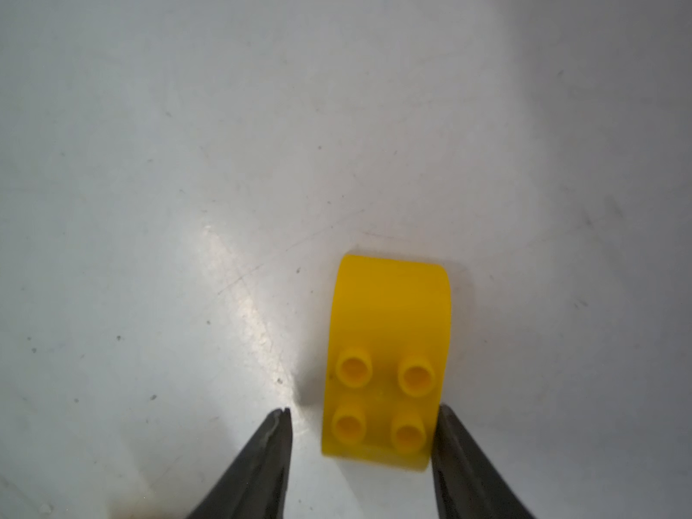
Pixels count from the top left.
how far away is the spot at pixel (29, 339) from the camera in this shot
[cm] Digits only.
11.0

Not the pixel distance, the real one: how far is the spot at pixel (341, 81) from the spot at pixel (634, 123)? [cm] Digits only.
8.0

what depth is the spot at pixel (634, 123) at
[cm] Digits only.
7.5

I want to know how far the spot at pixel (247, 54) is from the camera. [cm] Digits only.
8.3

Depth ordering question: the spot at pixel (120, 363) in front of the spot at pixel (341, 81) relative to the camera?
No

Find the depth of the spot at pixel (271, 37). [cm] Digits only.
8.1

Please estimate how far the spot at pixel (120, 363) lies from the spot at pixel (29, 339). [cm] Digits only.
3.4

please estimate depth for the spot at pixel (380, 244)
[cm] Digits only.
8.9

